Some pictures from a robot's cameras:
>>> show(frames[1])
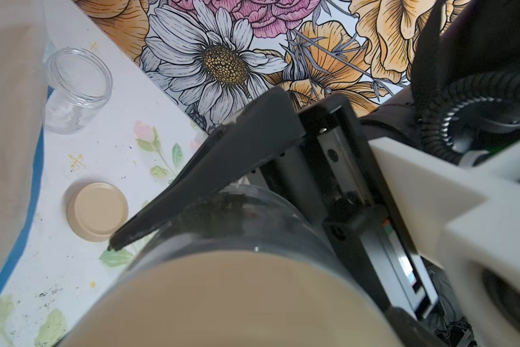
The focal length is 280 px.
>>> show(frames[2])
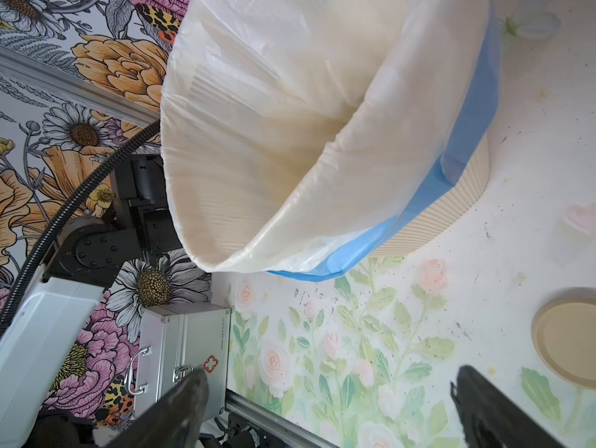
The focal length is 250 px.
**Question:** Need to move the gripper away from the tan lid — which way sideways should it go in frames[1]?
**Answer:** right

